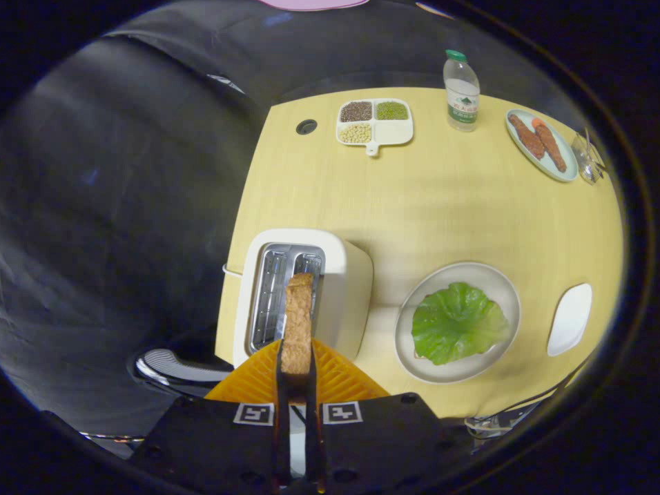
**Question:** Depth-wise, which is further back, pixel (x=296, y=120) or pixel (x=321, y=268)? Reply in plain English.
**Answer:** It's pixel (x=296, y=120).

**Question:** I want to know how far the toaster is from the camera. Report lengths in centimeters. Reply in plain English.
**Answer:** Roughly 21.4 cm.

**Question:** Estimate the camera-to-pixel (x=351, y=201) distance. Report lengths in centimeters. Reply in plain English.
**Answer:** It's roughly 40.7 cm from the lens.

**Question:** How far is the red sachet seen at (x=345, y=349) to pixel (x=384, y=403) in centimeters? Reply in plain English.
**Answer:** I'd need a view that shows the red sachet, and this one doesn't.

